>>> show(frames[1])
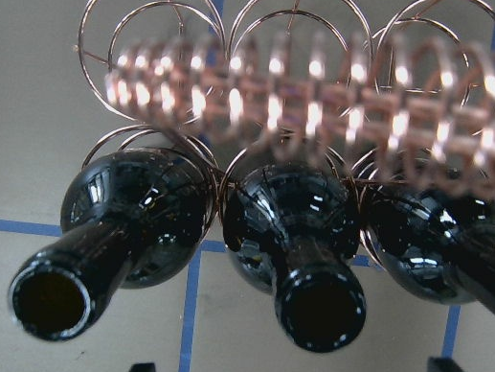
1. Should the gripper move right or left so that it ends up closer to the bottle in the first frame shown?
left
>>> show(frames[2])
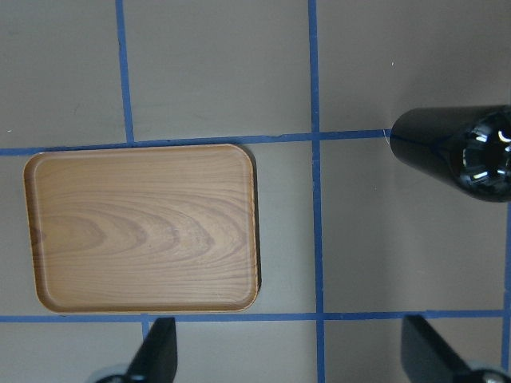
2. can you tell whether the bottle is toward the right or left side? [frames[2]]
right
